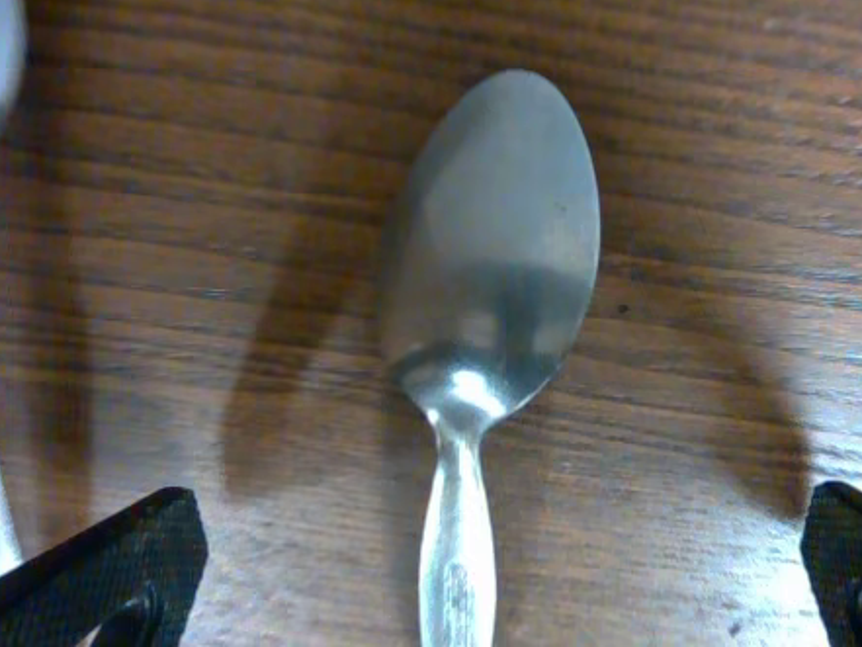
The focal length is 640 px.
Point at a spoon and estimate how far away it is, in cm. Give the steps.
Position in the image: (495, 227)
Opposite edges: (386, 358), (561, 358)
Apparent span = 561 − 386 = 175 px
Actual span ≈ 2.5 cm
Distance from the camera = focal length × actual span ÷ apparent span = 640 × 2.5 ÷ 175 = 9.1 cm
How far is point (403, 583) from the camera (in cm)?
10.7
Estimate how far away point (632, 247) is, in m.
0.09
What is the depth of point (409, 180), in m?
0.09
